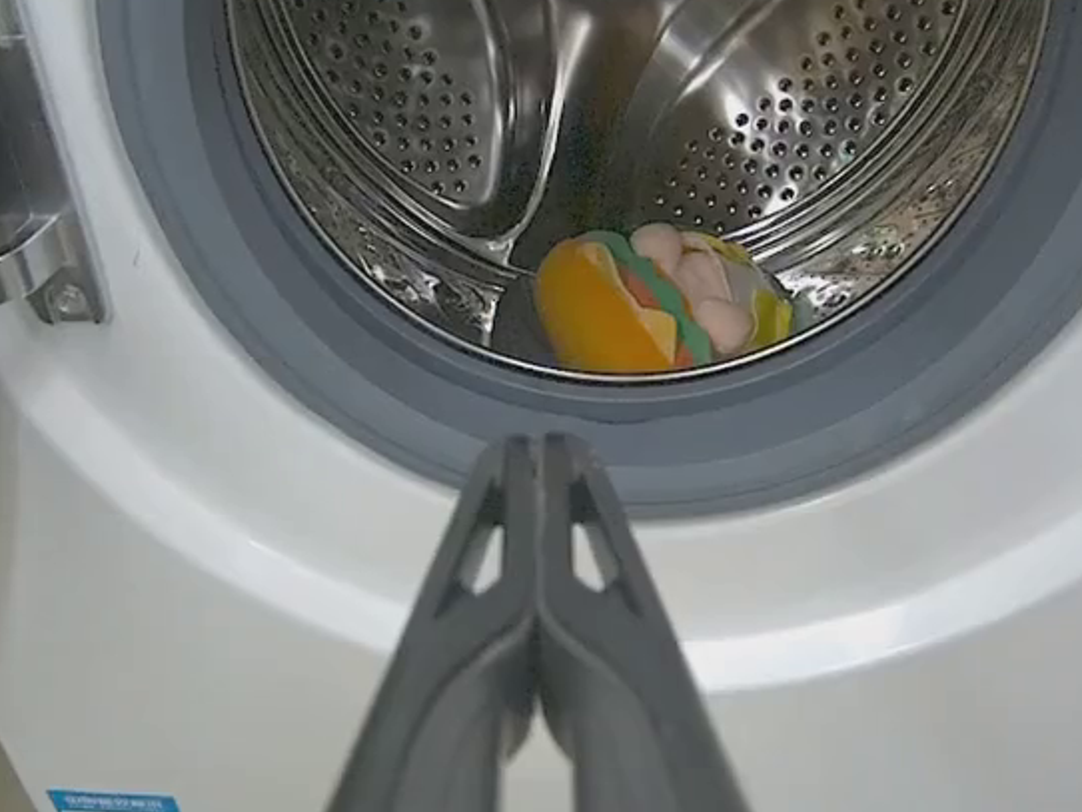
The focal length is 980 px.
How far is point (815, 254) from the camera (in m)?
0.69
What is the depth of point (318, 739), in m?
0.46
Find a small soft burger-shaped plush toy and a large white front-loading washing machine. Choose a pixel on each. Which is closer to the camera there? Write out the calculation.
Small soft burger-shaped plush toy: at (657, 300), depth ~ 57.8 cm
Large white front-loading washing machine: at (18, 86), depth ~ 31.1 cm
Compare the depths: 31.1 < 57.8
Closer: large white front-loading washing machine
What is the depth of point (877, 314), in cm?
41.1
